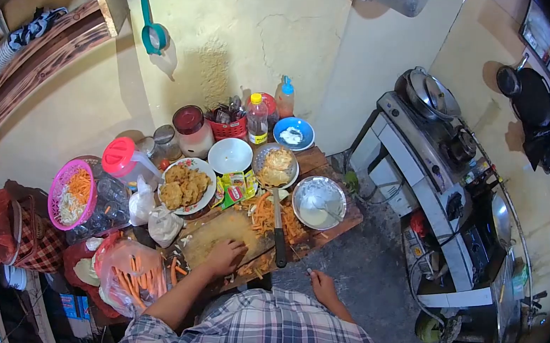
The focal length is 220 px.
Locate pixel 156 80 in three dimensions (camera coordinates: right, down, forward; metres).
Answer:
(-0.360, -0.287, 0.559)

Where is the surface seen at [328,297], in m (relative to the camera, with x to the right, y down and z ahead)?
(0.153, 0.339, 0.506)

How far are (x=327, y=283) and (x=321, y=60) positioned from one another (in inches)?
32.68

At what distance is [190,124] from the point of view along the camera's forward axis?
25.79 inches

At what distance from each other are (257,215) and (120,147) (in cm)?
49.8

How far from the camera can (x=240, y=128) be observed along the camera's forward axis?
81.5 cm

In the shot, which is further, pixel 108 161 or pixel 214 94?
pixel 214 94

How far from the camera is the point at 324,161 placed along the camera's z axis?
2.741 ft

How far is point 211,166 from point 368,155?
4.421ft

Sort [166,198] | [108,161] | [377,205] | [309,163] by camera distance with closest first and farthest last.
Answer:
[108,161] < [166,198] < [309,163] < [377,205]

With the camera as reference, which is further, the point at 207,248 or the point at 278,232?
the point at 207,248

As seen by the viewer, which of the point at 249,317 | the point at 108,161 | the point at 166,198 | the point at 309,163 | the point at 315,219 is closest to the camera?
the point at 249,317

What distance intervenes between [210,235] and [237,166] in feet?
0.94

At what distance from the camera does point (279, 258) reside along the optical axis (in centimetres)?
51.4

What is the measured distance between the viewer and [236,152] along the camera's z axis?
2.676 feet

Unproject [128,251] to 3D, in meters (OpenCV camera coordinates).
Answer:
(-0.492, 0.272, 0.582)

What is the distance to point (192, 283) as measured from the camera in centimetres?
45.3

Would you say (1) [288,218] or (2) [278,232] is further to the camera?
(1) [288,218]

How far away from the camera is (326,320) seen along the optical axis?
0.26 meters

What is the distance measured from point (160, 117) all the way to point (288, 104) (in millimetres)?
489

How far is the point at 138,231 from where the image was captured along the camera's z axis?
2.029ft

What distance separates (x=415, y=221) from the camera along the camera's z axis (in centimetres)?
148.8

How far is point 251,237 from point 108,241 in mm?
488
